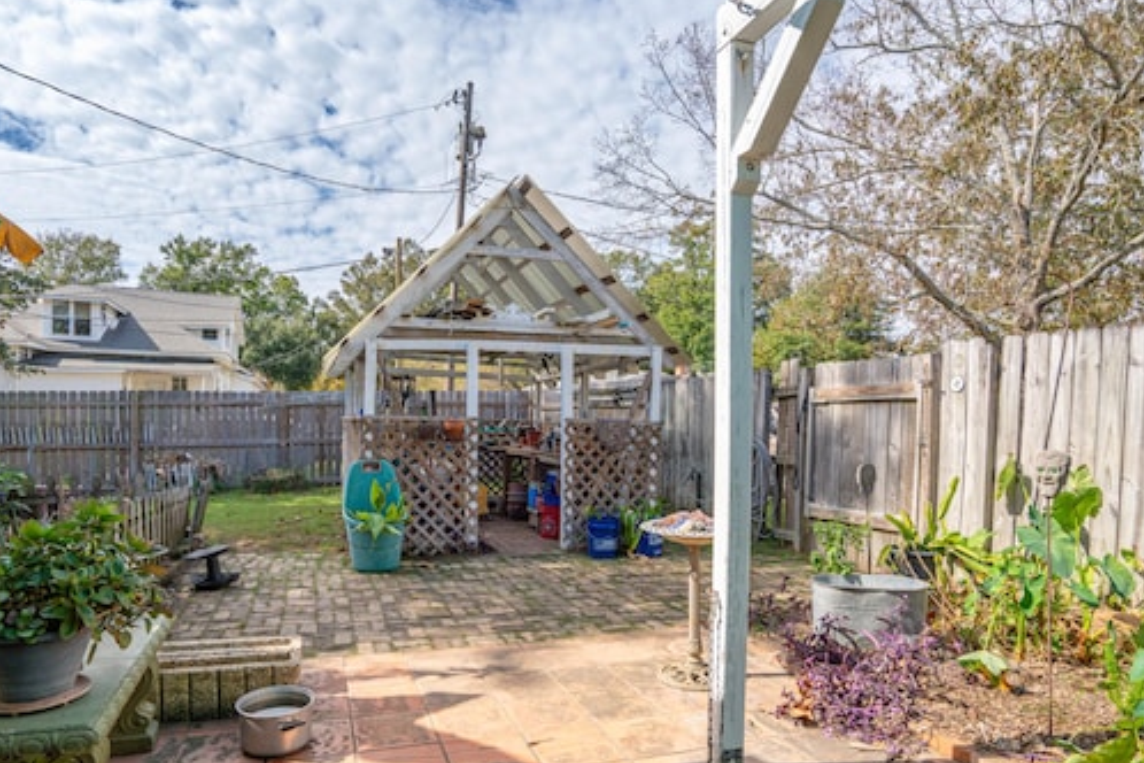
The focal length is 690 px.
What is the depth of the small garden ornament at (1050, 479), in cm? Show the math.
Edges: (1055, 449), (1045, 509)
Actual size: about 31.3 cm
Apparent size = sqrt((1055 - 1045)^2 + (509 - 449)^2) = 61 px
Depth = focal length * actual size / apparent size = 690 * 31.3 / 61 = 354.0 cm
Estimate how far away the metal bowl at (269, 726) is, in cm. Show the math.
Edges: (235, 713), (313, 713)
Actual size: about 32.7 cm
Apparent size = 313 - 235 = 78 px
Depth = focal length * actual size / apparent size = 690 * 32.7 / 78 = 289.3 cm
